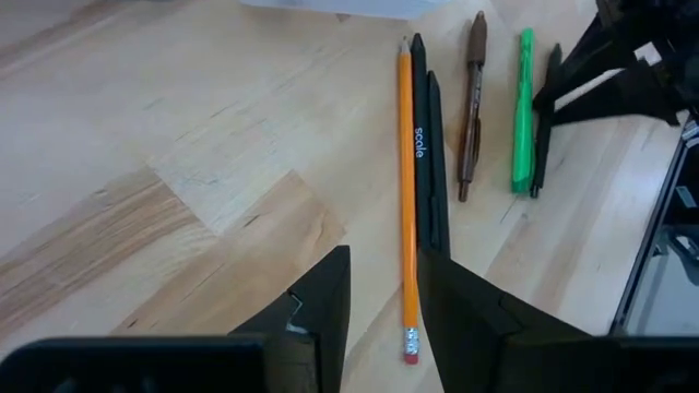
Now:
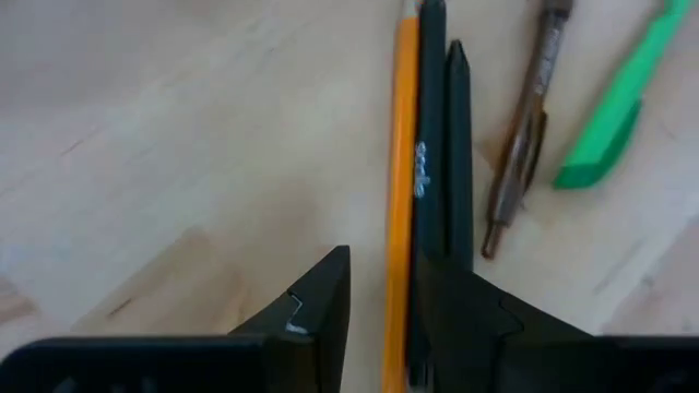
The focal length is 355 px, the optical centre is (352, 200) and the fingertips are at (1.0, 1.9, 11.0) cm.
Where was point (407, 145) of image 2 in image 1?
[410, 128]
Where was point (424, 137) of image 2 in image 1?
[420, 125]
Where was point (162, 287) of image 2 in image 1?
[275, 209]
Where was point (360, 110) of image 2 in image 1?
[381, 107]
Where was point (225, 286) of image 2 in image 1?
[312, 210]
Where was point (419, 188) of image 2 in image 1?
[419, 152]
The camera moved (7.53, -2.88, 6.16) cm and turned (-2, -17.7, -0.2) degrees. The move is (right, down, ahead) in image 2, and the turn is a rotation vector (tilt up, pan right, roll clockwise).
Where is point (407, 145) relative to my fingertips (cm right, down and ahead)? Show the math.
In image 1: (410, 128)
Lens distortion: small
Without the rotation = (410, 128) rotated by (2, 17.7, 0.2) degrees = (534, 107)
Parallax in x = 534 - 407 = 127 px
Pixels from centre = 534 - 352 = 182 px
Depth = (focal length * move right - pixels from centre * move ahead) / parallax = (355 * 7.53 - 182 * 6.16) / 127 = (2673.15 - 1121.12) / 127 = 1552.03 / 127 = 12.2 cm
Right of the camera = (x - centre x) * depth / focal length = (407 - 352) * 12.2 / 355 = 1.9 cm
Down from the camera = (y - centre y) * depth / focal length = (145 - 200) * 12.2 / 355 = -1.9 cm
Offset = (right, down, depth) - fingertips = (1.9, -1.9, 12.2) - (1.0, 1.9, 11.0) = (0.9, -3.8, 1.2) cm
Between the fingers? no
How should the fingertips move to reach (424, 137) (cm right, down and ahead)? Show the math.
In image 1: (420, 125)
Lens distortion: small
Without the rotation = (420, 125) rotated by (2, 17.7, 0.2) degrees = (547, 103)
Parallax in x = 547 - 424 = 123 px
Pixels from centre = 547 - 352 = 195 px
Depth = (focal length * move right - pixels from centre * move ahead) / parallax = (355 * 7.53 - 195 * 6.16) / 123 = (2673.15 - 1201.2) / 123 = 1471.95 / 123 = 12.0 cm
Right of the camera = (x - centre x) * depth / focal length = (424 - 352) * 12.0 / 355 = 2.4 cm
Down from the camera = (y - centre y) * depth / focal length = (137 - 200) * 12.0 / 355 = -2.1 cm
Offset = (right, down, depth) - fingertips = (2.4, -2.1, 12.0) - (1.0, 1.9, 11.0) = (1.4, -4.0, 1.0) cm
Between the fingers? no
